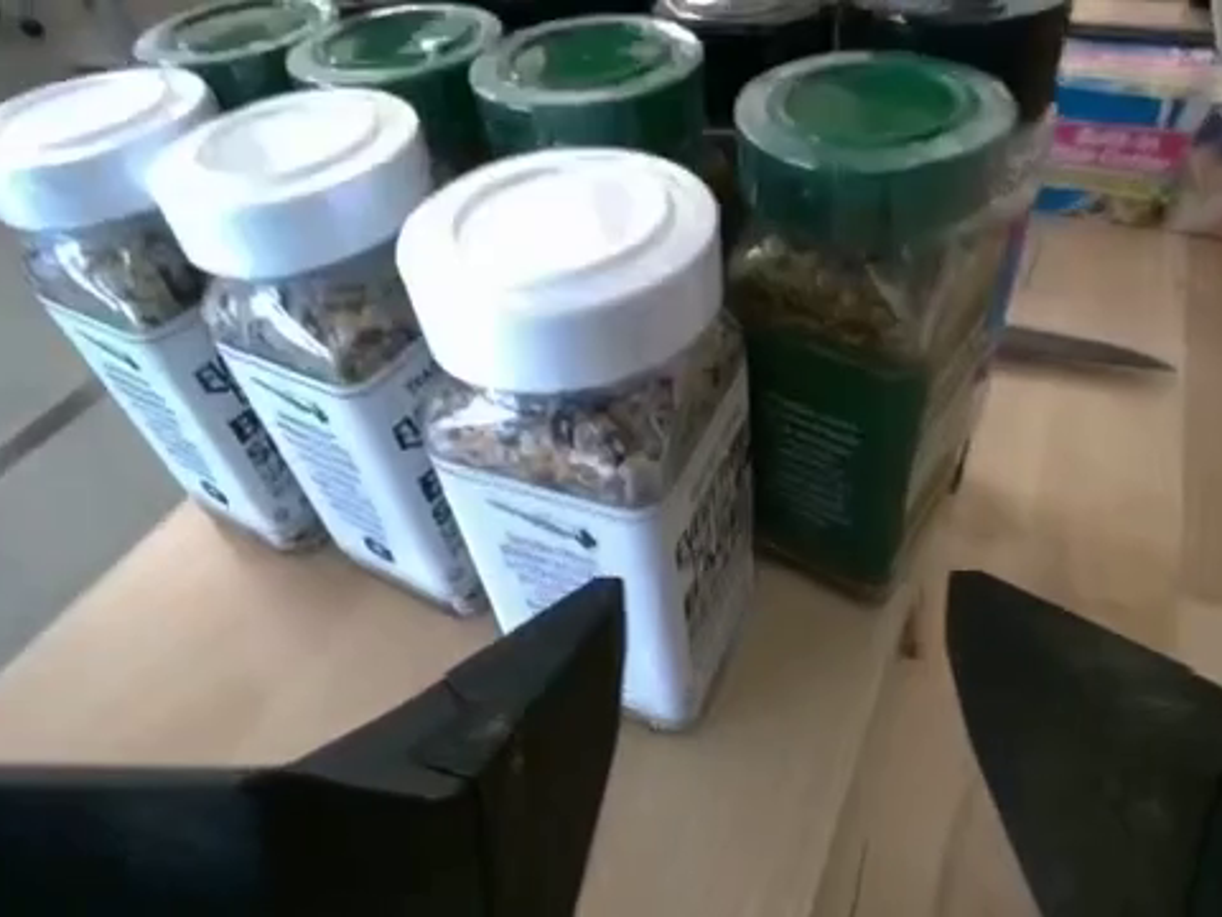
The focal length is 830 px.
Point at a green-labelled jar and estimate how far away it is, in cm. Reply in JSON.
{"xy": [869, 128], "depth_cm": 12.8}
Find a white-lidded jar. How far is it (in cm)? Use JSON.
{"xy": [558, 253], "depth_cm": 10.9}
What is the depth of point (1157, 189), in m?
0.36
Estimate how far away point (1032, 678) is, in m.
0.08
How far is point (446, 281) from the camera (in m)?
0.11
